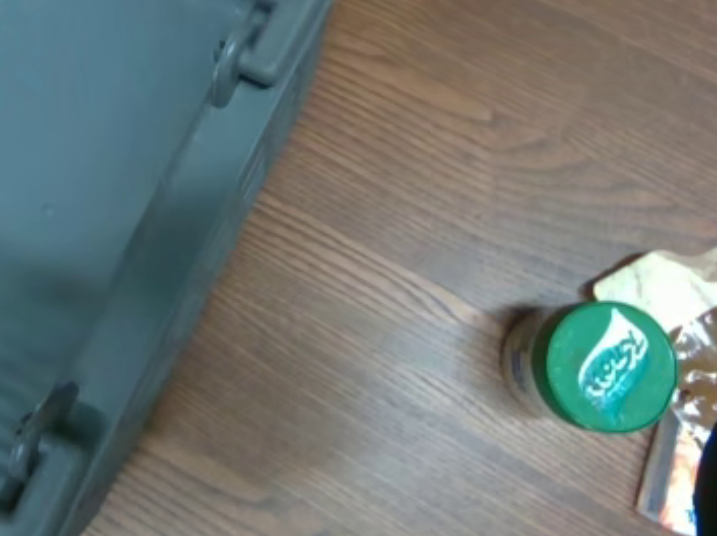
After a horizontal flip of this frame, like a selfie preview, where would the green-lidded jar appear: right or left?
Answer: Left
Does dragging the green-lidded jar leftward take it away from the middle of the image?
Answer: No
